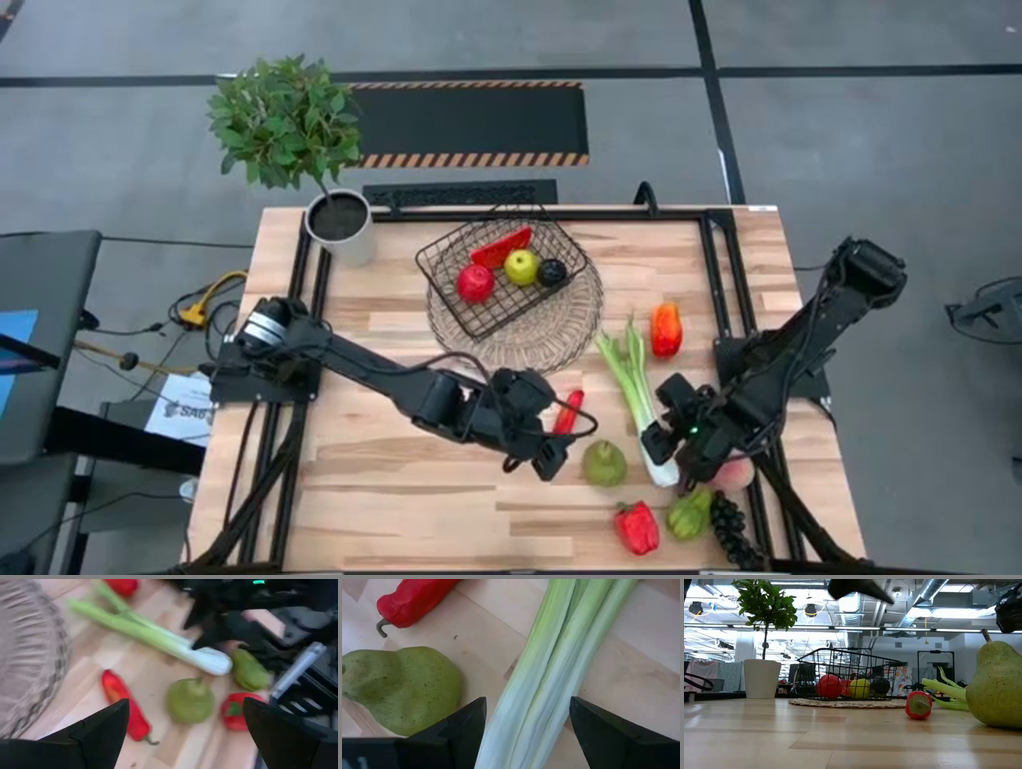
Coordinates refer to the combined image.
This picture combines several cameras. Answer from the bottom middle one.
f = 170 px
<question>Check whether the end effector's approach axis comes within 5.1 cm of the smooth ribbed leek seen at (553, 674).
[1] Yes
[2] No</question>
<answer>1</answer>
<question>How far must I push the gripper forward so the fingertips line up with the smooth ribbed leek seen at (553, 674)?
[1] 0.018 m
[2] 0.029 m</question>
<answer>1</answer>
